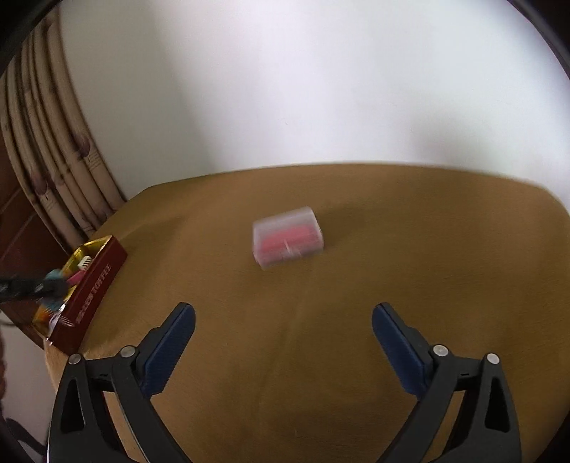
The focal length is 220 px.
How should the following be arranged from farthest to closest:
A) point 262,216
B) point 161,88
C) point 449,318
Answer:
point 161,88 > point 262,216 > point 449,318

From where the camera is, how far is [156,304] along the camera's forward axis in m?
0.223

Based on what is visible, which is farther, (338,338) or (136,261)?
(136,261)

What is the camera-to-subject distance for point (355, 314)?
0.163 metres

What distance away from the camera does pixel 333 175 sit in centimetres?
34.5

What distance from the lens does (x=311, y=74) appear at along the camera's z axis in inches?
11.07

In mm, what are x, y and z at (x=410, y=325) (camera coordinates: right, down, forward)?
(94, 63, 140)

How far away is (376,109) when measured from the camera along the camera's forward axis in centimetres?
28.5

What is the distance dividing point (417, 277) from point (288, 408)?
0.150 meters

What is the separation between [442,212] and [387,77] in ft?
0.716

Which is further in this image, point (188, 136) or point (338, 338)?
point (188, 136)

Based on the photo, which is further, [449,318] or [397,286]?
[397,286]

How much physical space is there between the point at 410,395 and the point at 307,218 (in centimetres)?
19.4

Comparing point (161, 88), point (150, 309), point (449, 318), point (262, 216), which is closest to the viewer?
point (449, 318)

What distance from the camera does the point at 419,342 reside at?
7.0 cm

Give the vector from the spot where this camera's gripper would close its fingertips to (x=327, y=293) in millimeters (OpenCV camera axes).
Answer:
(34, 8, 56)

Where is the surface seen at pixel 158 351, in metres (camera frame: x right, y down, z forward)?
(-0.050, 0.043, 0.068)

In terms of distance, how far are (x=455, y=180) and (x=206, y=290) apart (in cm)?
37.8

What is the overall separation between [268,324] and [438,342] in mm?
139

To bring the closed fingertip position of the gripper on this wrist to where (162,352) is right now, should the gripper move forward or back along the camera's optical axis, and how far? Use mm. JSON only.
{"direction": "back", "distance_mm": 59}

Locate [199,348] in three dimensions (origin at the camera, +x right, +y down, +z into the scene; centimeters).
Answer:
(-7.9, 9.6, 17.2)

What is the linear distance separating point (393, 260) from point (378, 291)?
0.038 meters

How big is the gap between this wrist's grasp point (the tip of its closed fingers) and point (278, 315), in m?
0.059

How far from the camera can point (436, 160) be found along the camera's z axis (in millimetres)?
292

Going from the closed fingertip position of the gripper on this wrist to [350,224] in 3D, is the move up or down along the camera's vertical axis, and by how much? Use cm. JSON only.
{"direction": "up", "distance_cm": 5.7}

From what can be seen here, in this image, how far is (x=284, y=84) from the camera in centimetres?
31.0

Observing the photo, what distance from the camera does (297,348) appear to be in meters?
0.154
